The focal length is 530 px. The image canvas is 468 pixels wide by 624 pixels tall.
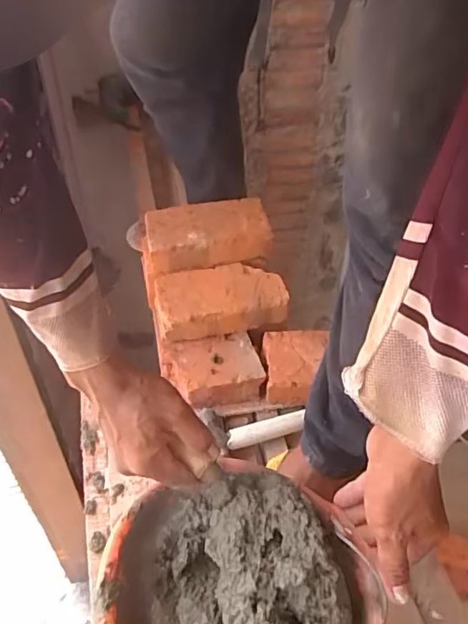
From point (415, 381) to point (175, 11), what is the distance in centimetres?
53.5

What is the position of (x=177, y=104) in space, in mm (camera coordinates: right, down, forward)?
(-80, -294, 742)

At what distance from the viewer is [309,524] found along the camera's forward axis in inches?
17.75

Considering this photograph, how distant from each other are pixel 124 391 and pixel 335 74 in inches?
71.58

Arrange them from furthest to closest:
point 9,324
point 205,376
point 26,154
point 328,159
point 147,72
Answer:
1. point 328,159
2. point 9,324
3. point 205,376
4. point 147,72
5. point 26,154

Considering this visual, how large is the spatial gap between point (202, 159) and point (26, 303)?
52.8 centimetres

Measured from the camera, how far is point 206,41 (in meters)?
0.669

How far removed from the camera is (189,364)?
0.788 m

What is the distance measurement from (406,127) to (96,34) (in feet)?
4.477

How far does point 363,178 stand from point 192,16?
0.358 metres

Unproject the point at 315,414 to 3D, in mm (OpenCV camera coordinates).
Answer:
(97, 122, 647)

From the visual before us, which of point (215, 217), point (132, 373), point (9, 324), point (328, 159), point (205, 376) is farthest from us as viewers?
point (328, 159)

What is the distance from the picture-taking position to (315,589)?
16.66 inches

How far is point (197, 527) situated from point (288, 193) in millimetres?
1753

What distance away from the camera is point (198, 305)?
32.14 inches

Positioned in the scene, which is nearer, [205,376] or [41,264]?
[41,264]

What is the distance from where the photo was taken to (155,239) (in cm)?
85.0

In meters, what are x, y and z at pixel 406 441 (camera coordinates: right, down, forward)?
(0.120, 0.090, 0.379)

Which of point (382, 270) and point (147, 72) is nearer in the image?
point (382, 270)

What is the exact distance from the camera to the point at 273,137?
1.968m

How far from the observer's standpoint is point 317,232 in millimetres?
2339

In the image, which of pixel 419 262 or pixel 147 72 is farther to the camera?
pixel 147 72

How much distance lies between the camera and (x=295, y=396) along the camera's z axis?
0.784 metres
